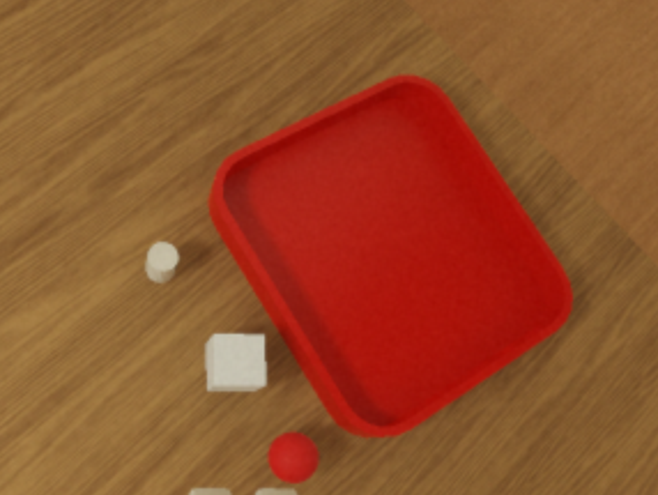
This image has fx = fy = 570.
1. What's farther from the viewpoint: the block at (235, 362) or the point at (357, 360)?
the point at (357, 360)
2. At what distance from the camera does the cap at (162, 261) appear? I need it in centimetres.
43.6 cm
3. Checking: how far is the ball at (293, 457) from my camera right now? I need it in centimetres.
40.9 cm
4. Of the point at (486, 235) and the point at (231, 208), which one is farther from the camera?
the point at (486, 235)
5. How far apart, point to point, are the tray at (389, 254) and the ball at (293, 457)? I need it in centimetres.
21.3 cm
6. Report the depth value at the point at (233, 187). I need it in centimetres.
51.2 cm
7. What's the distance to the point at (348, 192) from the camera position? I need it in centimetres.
55.1 cm
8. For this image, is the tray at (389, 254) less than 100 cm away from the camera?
yes
